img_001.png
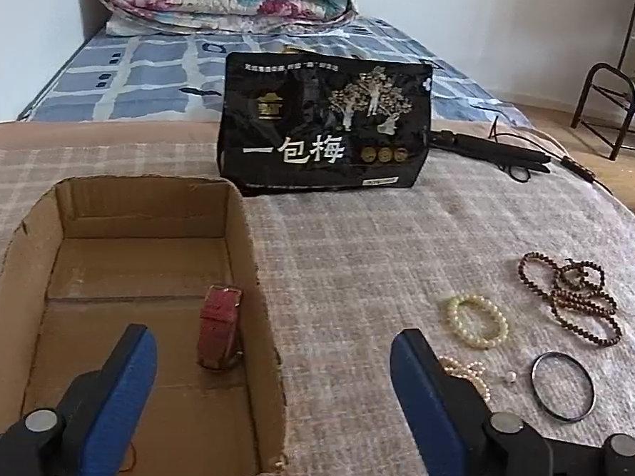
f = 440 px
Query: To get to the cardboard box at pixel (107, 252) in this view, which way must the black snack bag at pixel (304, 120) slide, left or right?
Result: left
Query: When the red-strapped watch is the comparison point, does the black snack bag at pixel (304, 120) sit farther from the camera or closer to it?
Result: farther
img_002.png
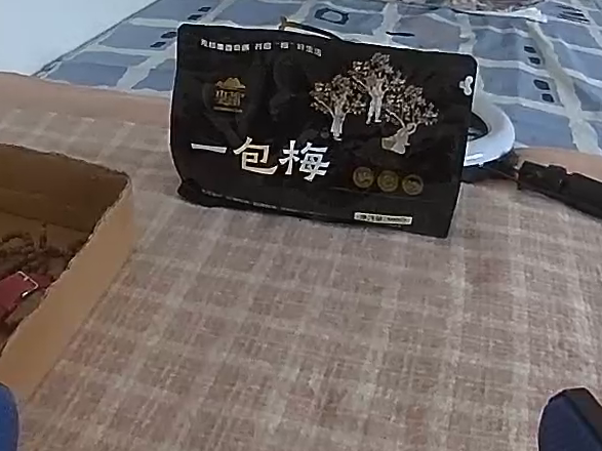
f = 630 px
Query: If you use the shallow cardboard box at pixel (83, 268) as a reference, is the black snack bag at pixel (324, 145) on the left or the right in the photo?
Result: right
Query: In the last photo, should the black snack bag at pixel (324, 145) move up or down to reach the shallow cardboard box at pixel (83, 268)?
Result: down
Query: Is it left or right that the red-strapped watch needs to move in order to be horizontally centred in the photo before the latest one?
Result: right
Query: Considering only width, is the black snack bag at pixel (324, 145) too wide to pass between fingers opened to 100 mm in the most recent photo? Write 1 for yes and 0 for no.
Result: 1
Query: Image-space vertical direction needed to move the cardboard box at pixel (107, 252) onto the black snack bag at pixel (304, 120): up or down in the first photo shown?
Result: up
